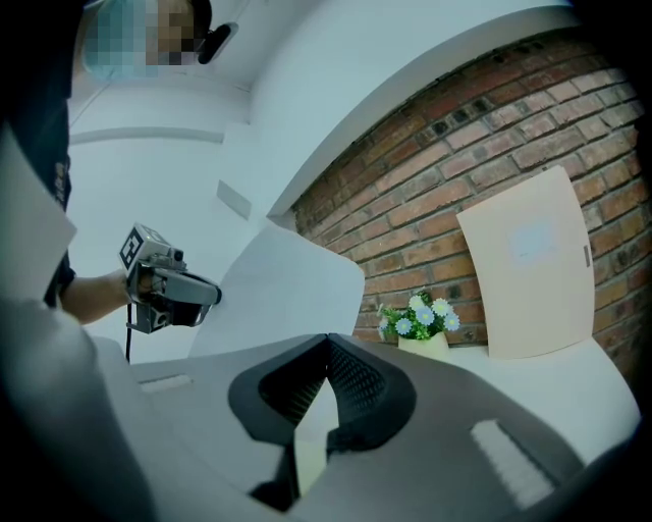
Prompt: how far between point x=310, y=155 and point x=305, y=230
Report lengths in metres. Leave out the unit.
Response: 0.363

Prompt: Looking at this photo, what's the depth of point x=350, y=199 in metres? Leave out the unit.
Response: 0.523

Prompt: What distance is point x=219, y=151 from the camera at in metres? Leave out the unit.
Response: 0.764

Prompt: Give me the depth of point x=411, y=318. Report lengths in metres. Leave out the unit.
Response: 0.308

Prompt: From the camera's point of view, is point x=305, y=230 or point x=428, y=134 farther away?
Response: point x=305, y=230

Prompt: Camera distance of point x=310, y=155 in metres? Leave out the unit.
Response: 0.438

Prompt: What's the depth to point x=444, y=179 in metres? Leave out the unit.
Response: 0.305

